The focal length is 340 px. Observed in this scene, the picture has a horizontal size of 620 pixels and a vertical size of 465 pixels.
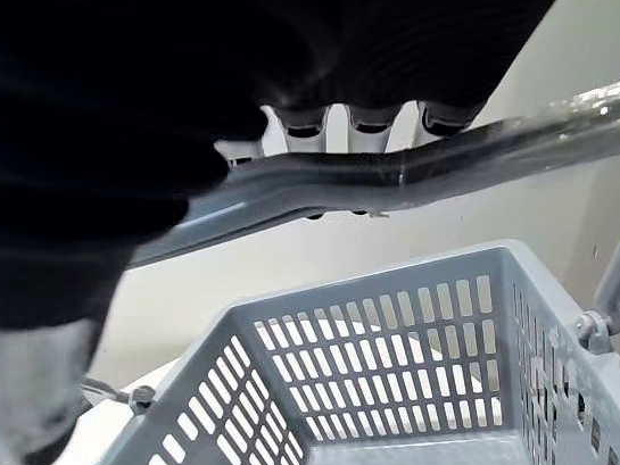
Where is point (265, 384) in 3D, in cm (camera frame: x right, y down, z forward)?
(-4.4, 15.1, 32.9)

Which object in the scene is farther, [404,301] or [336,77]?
[404,301]

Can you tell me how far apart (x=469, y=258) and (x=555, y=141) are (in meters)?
0.192

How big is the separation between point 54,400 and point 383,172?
98mm

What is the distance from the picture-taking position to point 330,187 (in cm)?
8.7

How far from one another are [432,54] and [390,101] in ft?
0.040

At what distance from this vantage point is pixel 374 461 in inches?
12.33

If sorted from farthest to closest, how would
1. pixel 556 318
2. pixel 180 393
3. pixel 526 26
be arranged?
pixel 180 393 > pixel 556 318 > pixel 526 26

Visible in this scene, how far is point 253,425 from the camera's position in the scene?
0.294 meters

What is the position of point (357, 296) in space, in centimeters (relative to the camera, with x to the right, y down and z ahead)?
(3.9, 5.1, 27.3)

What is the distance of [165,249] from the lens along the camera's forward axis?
0.111 metres

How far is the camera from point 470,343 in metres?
0.262

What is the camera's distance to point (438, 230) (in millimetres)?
548

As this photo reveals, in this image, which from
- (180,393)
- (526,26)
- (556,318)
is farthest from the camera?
(180,393)

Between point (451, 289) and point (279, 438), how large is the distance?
0.733ft

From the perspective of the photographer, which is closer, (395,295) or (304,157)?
(304,157)

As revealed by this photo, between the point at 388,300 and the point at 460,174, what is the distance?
21.1 cm

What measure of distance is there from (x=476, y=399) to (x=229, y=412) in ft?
0.685

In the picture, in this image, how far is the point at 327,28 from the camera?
61 mm

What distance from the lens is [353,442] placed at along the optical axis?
33.6cm

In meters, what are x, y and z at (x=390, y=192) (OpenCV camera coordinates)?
(0.020, -0.010, 0.083)

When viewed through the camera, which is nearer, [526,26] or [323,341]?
[526,26]

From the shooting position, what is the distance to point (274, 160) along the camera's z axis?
0.081 m
